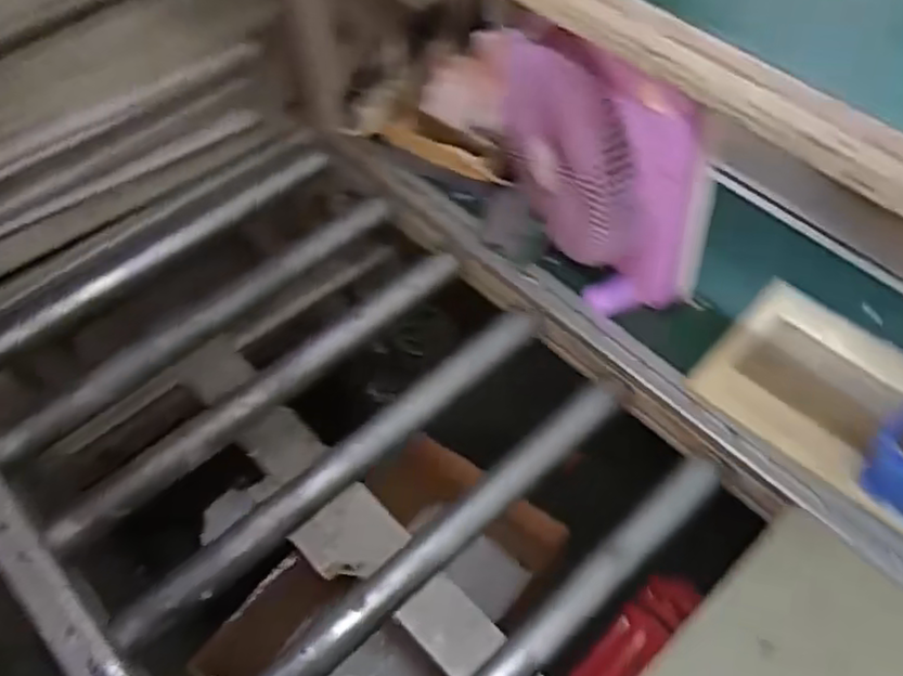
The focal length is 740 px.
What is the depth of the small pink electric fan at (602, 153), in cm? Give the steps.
Edges: (547, 25), (608, 316)
Physical span ≈ 33.3 cm
Apparent span = sqrt((608 - 547)^2 + (316 - 25)^2) = 297 px
Distance = focal length * physical span / apparent span = 740 * 33.3 / 297 = 83.0 cm
